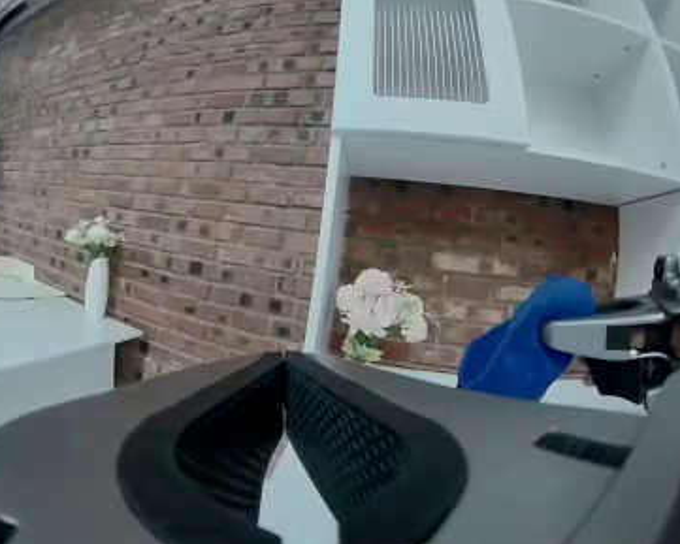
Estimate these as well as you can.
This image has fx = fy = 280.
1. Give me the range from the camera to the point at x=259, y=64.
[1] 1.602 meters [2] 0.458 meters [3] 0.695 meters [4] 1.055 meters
3
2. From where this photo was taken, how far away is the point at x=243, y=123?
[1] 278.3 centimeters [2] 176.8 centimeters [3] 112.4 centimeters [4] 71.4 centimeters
4
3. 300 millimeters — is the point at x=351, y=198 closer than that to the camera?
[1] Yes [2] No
2
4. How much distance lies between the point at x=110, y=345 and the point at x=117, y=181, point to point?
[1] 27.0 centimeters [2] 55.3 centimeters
2
